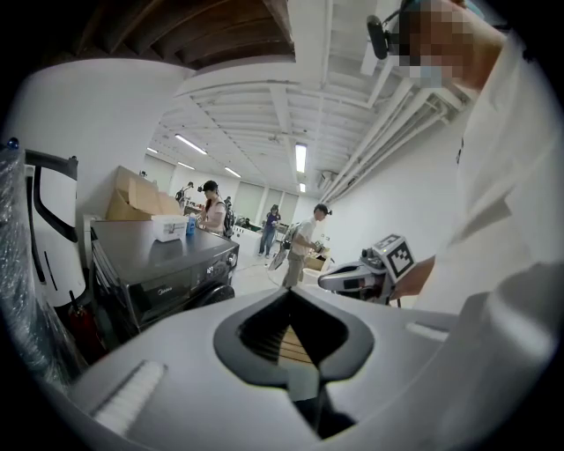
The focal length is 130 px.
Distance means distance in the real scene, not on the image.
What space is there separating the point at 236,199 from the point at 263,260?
255.7 centimetres

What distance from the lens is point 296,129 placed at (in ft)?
6.707

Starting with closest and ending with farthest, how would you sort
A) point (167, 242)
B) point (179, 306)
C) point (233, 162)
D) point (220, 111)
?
1. point (179, 306)
2. point (167, 242)
3. point (220, 111)
4. point (233, 162)

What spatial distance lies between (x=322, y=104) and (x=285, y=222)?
3935 mm

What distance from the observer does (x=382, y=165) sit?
5.855 feet

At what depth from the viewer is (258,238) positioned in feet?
11.984

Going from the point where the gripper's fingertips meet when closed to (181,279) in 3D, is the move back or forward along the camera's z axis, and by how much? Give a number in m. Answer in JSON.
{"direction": "forward", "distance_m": 0.226}

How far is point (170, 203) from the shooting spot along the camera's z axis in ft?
3.288

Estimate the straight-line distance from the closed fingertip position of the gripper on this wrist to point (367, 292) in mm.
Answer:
203

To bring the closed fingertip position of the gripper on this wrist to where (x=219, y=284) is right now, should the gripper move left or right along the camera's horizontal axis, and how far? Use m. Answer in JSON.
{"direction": "left", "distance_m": 0.314}

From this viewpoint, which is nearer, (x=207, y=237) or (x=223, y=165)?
(x=207, y=237)

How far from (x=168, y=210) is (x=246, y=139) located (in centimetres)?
268.6

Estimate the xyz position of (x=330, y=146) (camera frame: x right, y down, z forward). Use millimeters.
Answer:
(907, -1500, 2287)

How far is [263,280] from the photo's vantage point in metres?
2.584

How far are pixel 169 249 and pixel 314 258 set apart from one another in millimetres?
2851

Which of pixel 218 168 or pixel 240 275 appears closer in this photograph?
pixel 240 275

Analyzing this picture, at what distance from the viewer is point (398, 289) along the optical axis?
197 millimetres

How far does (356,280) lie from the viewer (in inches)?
8.40

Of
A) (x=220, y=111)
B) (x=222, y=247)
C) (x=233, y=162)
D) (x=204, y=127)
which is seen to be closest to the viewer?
(x=222, y=247)

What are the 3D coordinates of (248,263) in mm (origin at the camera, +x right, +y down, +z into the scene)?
(-898, 1001, 3180)

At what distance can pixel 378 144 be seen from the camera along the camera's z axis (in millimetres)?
1329

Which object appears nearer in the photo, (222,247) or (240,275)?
(222,247)

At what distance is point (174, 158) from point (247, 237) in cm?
446.4

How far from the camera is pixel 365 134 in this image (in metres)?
1.614

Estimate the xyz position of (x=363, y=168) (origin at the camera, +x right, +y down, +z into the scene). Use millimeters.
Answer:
(1559, -1086, 2274)

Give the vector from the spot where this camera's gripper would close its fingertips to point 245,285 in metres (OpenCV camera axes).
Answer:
(-0.699, 1.060, 2.093)

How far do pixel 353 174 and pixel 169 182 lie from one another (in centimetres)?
644.1
